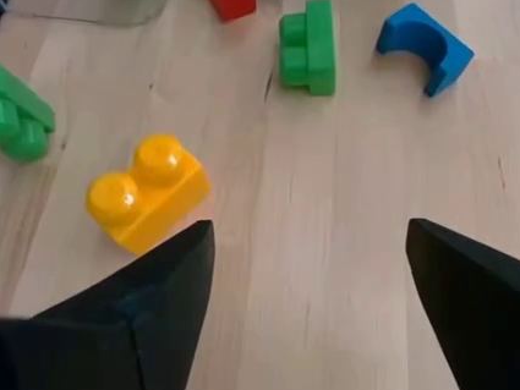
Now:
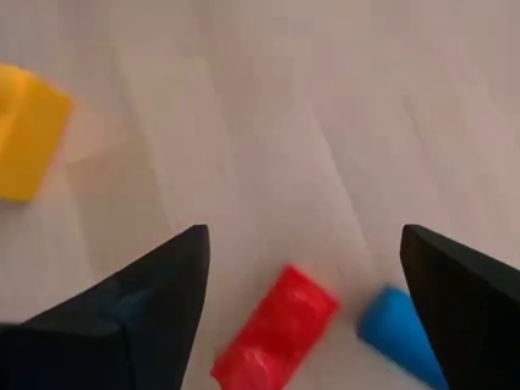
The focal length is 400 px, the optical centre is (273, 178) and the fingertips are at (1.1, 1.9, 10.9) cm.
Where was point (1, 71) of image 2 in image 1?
[184, 158]
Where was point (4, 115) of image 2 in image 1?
[167, 189]
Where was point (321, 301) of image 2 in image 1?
out of view
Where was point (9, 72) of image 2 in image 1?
[188, 160]
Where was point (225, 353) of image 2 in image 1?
out of view
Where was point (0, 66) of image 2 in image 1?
[185, 153]
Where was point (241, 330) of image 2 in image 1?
out of view
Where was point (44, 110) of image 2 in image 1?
[191, 193]
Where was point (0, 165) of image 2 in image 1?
[141, 225]
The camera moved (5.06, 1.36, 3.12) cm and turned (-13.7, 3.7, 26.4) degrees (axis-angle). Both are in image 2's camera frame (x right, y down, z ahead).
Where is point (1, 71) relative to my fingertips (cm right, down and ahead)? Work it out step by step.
Same point in image 1: (184, 158)
Lens distortion: small
Without the rotation = (184, 158) rotated by (13.7, -3.7, -26.4) degrees = (132, 112)
Disparity in x = 132 - 1 = 131 px
Pixels from centre = 132 - 273 = -141 px
Depth = (focal length * move right - pixels from centre * move ahead) / disparity = (400 * 5.06 - (-141) * 3.12) / 131 = (2024 - (-439.92)) / 131 = 2463.92 / 131 = 18.8 cm
Right of the camera = (x - centre x) * depth / focal length = (1 - 273) * 18.8 / 400 = -12.8 cm
Down from the camera = (y - centre y) * depth / focal length = (71 - 178) * 18.8 / 400 = -5.0 cm
Offset = (right, down, depth) - fingertips = (-12.8, -5.0, 18.8) - (1.1, 1.9, 10.9) = (-13.9, -6.9, 7.9) cm
Would the fingertips close on that exact spot? no
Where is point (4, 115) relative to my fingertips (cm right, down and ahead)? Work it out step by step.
Same point in image 1: (167, 189)
Lens distortion: small
Without the rotation = (167, 189) rotated by (13.7, -3.7, -26.4) degrees = (133, 149)
Disparity in x = 133 - 4 = 129 px
Pixels from centre = 133 - 273 = -140 px
Depth = (focal length * move right - pixels from centre * move ahead) / disparity = (400 * 5.06 - (-140) * 3.12) / 129 = (2024 - (-436.8)) / 129 = 2460.8 / 129 = 19.1 cm
Right of the camera ≈ -13.0 cm
Down from the camera ≈ -3.0 cm
Offset = (right, down, depth) - fingertips = (-13.0, -3.0, 19.1) - (1.1, 1.9, 10.9) = (-14.1, -4.9, 8.2) cm
Would the fingertips close on that exact spot? no
